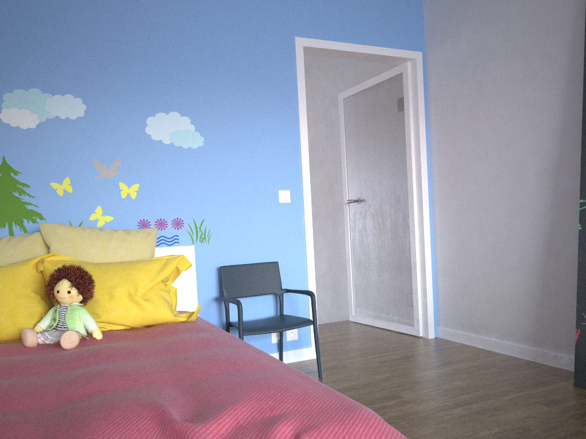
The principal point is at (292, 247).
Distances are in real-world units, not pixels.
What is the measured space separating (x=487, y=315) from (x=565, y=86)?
1.48 m

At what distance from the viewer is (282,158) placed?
10.8 feet

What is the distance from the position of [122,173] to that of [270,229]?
0.96 meters

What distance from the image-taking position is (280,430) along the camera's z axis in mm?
1079

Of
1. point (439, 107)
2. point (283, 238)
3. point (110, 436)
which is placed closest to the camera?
point (110, 436)

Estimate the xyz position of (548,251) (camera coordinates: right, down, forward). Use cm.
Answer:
(147, 3, 291)

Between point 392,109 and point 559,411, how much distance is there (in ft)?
8.29

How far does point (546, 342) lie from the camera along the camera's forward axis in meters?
2.96

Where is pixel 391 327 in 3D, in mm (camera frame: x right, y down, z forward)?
(804, 651, 4126)

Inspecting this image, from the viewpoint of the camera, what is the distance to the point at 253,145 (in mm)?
3207

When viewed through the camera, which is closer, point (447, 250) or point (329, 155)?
point (447, 250)

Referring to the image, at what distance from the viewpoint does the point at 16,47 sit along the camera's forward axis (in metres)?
2.65

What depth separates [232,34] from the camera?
10.3ft

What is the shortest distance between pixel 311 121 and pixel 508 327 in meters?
3.17

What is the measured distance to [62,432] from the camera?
1.08 meters

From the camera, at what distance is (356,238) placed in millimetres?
4491

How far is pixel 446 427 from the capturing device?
213 centimetres

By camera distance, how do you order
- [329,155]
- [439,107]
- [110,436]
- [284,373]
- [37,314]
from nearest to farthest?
[110,436] → [284,373] → [37,314] → [439,107] → [329,155]

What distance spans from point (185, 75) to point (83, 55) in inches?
22.2

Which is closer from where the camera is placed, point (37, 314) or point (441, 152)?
point (37, 314)

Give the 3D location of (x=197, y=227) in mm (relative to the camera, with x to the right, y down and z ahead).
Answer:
(-579, -118, 3060)

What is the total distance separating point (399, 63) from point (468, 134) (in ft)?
2.68

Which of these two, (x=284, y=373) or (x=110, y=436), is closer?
(x=110, y=436)
